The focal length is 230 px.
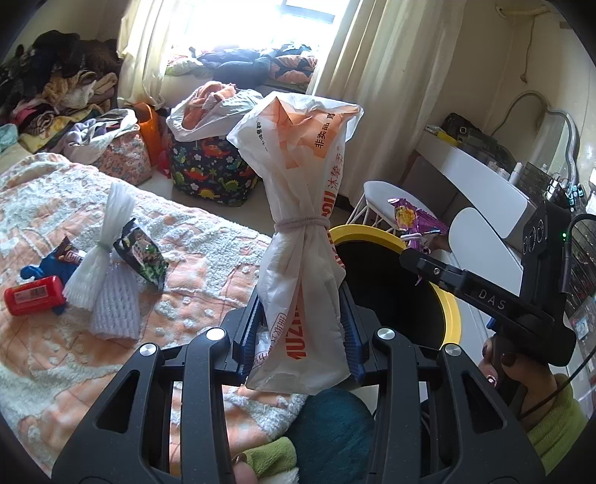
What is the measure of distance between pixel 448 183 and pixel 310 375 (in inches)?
61.10

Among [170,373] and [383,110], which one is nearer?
[170,373]

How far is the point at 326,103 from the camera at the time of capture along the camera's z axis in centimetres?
11.4

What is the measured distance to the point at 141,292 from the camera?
0.20 metres

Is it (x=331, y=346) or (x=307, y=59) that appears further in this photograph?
(x=307, y=59)

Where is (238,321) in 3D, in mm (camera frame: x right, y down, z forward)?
(-25, 35, 89)

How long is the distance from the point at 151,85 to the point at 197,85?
35.0 cm

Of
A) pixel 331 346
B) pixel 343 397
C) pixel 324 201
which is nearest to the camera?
pixel 331 346

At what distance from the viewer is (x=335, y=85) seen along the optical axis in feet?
3.20

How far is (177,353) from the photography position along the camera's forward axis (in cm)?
7.1

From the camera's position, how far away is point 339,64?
90.2 cm

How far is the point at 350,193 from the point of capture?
4.583 feet

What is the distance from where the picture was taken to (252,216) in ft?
4.02

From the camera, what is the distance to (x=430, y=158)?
3.238 ft

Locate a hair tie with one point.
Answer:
(302,222)

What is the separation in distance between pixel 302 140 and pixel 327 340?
99 millimetres

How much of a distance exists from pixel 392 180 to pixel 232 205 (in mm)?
951

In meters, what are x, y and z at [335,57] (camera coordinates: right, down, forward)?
(0.188, -0.903, 0.878)
